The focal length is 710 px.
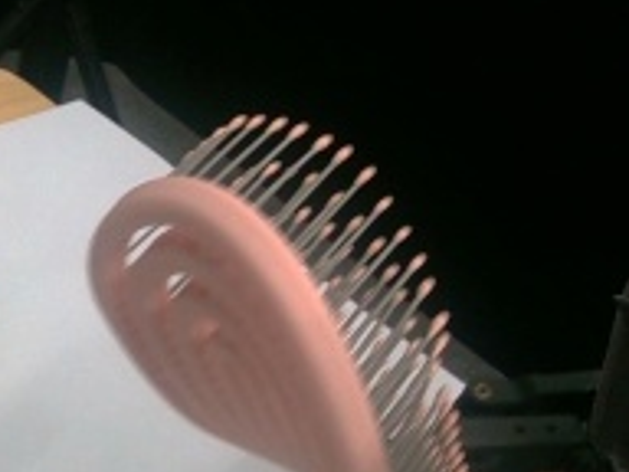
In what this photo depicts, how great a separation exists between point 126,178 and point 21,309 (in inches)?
6.37

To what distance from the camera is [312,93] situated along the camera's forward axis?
4.052ft

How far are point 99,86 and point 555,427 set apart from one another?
1439 millimetres

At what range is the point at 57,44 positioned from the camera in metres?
1.49

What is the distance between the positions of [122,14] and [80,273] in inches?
44.55

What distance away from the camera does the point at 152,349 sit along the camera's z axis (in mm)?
146

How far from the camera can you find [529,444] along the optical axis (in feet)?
0.75

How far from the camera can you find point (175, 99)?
1421mm

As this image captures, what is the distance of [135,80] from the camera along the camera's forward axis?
147.8 centimetres

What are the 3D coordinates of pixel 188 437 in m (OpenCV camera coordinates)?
(-0.067, 0.107, 0.369)

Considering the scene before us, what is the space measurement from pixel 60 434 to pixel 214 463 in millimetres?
82

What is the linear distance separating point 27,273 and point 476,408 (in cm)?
28.1

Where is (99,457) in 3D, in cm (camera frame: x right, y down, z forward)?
(-10.6, 11.0, 33.6)

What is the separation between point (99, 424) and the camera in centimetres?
35.0

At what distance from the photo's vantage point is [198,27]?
4.353 ft

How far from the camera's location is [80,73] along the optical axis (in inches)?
61.35

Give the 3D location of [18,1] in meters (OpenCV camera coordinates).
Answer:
(-0.619, -0.493, 1.426)
